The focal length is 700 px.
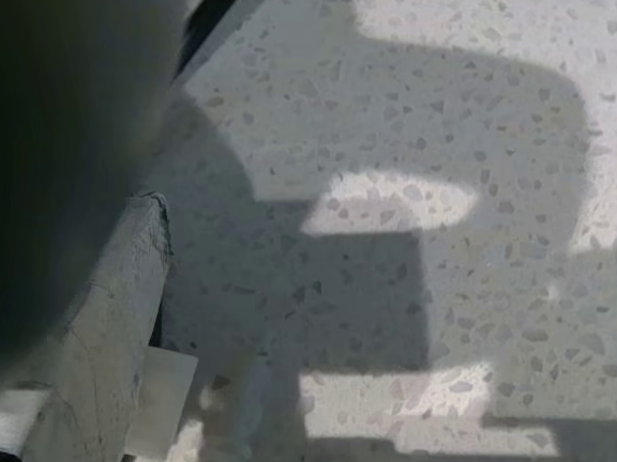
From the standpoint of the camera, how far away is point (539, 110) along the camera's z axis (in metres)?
0.182

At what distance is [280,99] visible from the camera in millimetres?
199

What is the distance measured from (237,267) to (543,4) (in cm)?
11.6

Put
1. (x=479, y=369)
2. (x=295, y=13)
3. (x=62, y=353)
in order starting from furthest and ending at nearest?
(x=295, y=13)
(x=479, y=369)
(x=62, y=353)

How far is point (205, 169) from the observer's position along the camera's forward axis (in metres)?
0.192

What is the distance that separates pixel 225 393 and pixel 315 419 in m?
0.023

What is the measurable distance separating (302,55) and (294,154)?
0.111ft

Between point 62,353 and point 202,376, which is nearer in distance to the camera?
point 62,353

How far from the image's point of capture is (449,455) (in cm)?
14.8

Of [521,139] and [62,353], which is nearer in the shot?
[62,353]

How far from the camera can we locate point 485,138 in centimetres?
18.1

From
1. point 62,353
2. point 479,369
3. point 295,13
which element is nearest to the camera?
point 62,353

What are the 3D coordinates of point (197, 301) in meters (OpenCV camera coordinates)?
(-0.027, 0.018, 0.176)

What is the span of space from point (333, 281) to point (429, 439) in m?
0.044

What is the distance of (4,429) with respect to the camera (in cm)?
7.9

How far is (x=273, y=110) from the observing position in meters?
0.197

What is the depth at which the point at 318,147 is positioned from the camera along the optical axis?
19.0 centimetres

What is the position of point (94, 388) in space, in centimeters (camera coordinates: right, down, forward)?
(-2.9, 2.2, 9.6)

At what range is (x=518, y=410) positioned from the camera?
14.9 cm

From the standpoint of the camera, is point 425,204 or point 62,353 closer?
point 62,353

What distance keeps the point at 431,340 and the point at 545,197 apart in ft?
0.155

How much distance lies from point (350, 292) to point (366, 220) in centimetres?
2.0

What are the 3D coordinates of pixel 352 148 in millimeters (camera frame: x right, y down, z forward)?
(12, -22, 188)
